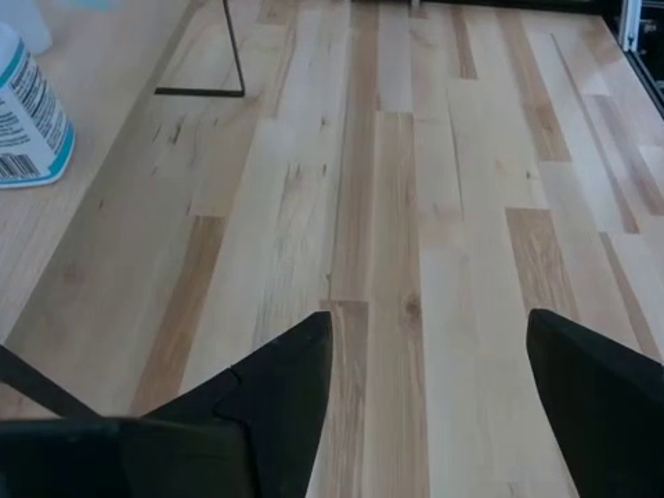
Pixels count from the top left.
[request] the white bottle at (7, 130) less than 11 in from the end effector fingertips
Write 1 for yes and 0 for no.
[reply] 1
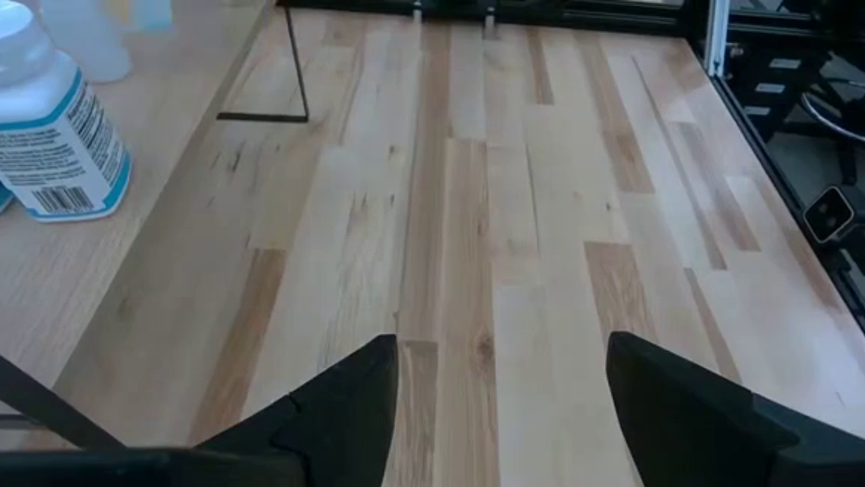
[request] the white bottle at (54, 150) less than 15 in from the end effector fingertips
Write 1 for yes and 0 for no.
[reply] 1
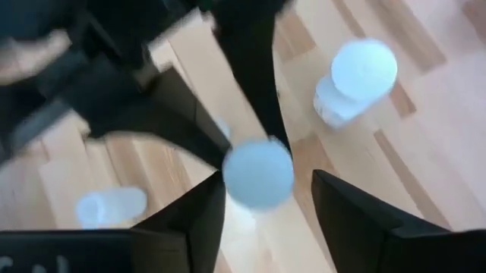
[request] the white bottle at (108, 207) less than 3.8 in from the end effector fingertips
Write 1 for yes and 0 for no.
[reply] 0
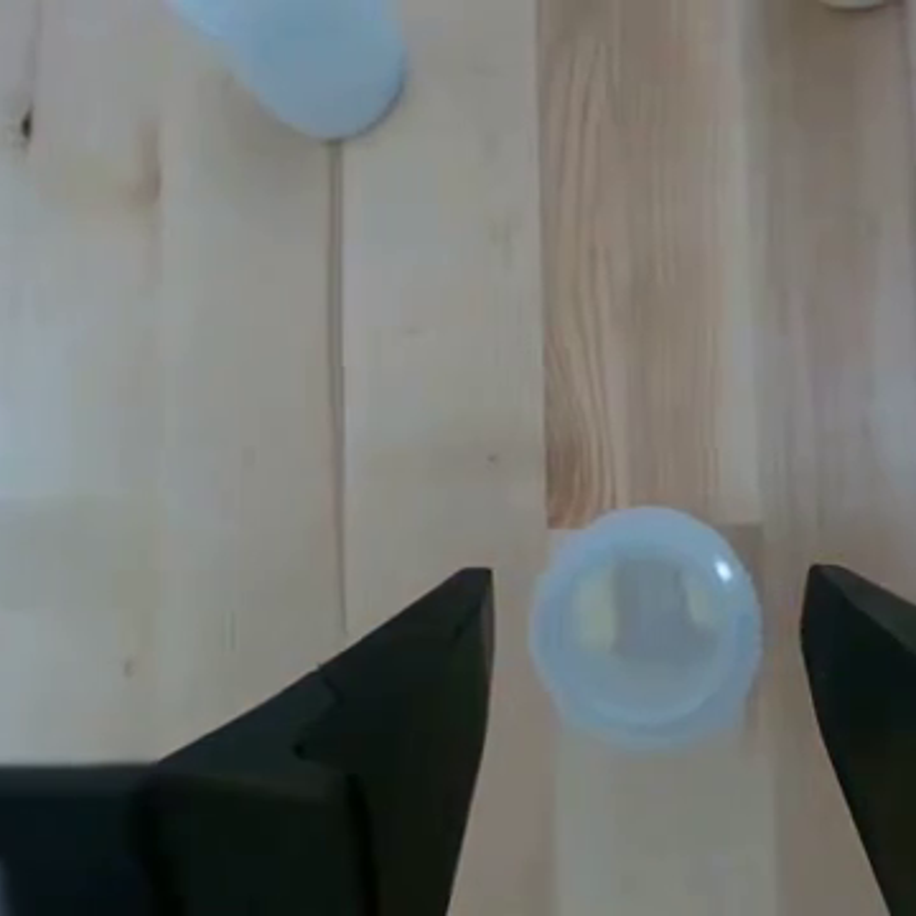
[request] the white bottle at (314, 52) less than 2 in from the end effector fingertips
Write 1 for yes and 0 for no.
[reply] 0
